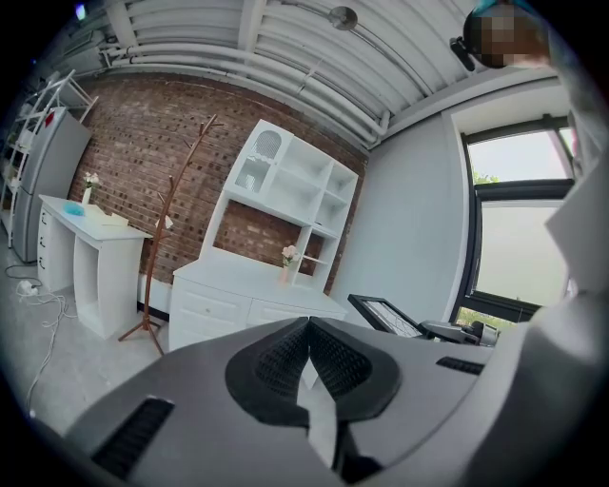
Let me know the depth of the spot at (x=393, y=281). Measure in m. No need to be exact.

Approximately 0.99 metres

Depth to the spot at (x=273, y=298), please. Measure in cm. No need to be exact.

Approximately 75 centimetres

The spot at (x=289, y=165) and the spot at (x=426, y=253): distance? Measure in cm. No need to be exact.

Approximately 135 centimetres

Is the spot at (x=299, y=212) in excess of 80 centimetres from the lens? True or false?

True

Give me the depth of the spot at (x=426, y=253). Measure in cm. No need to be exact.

Approximately 81 centimetres

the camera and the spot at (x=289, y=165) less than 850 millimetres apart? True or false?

False

